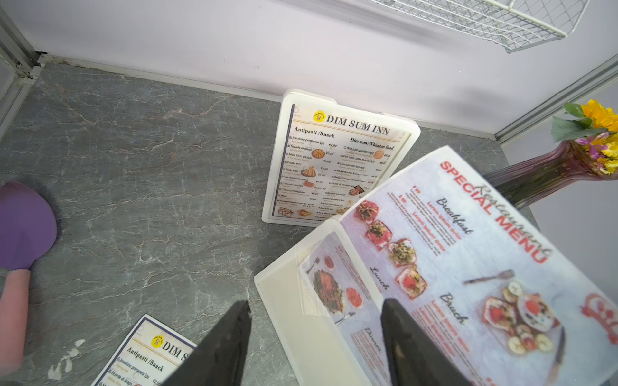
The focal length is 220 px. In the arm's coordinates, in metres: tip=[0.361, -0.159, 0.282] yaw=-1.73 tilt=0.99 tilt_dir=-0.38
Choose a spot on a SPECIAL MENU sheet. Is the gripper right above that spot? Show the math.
SPECIAL MENU sheet: at (451, 250)
Going straight down, the gripper lands at: (257, 312)
Gap right in the picture ≈ 0.109 m
Gap up in the picture ≈ 0.036 m
Picture right, in the arm's axes = (cos(yaw), sin(yaw)) = (cos(-1.73), sin(-1.73)) = (-0.159, -0.987)
Picture up, in the arm's axes = (-sin(yaw), cos(yaw)) = (0.987, -0.159)
Move = gap right × picture right + gap up × picture up = 0.109 × (-0.159, -0.987) + 0.036 × (0.987, -0.159) = (0.018, -0.113) m
Goal = tip + move = (0.361, -0.159) + (0.018, -0.113) = (0.379, -0.272) m
Length of the move = √(0.018² + (-0.113)²) = 0.114 m
Lined up (within 0.02 m)? 0.114 ≥ 0.02, so no
